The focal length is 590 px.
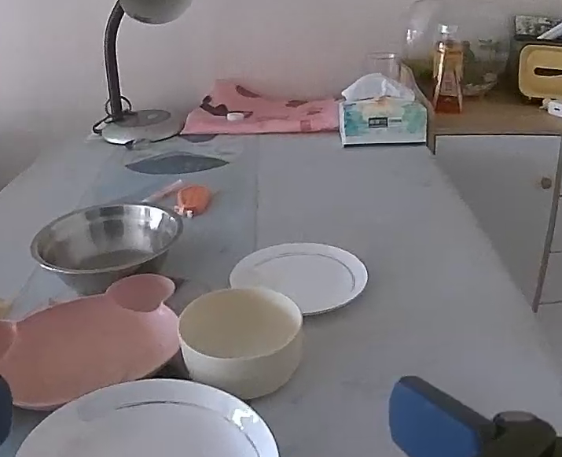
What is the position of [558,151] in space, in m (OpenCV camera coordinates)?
(0.591, -0.162, 1.134)

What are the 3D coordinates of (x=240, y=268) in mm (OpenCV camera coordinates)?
(-48, 48, 707)

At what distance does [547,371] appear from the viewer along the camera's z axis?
0.519 meters

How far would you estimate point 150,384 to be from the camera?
0.478 m

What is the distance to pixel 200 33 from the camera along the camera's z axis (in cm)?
136.4

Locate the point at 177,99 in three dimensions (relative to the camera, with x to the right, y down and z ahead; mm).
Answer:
(-257, -327, 1437)

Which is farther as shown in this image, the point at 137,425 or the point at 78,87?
the point at 78,87

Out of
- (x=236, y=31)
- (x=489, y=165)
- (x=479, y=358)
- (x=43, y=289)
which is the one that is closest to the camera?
(x=479, y=358)

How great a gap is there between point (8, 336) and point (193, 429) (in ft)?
0.797

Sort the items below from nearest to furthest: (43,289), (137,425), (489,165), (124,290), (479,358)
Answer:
(137,425) < (479,358) < (124,290) < (43,289) < (489,165)

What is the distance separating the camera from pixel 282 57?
139.5cm

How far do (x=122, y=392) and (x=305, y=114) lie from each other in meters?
0.907

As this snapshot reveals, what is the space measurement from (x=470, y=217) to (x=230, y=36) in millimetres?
806

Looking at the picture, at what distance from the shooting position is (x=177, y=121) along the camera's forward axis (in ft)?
4.178

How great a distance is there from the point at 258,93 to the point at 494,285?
0.918m

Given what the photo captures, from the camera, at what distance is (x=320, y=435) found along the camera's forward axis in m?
0.470

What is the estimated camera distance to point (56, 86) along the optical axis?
55.47 inches

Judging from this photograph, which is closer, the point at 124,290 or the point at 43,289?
the point at 124,290

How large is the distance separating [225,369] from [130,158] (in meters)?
0.733

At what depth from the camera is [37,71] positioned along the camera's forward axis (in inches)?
54.69

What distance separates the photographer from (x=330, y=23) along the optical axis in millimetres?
1356

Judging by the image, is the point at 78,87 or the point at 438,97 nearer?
the point at 438,97

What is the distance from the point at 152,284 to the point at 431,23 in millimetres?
951
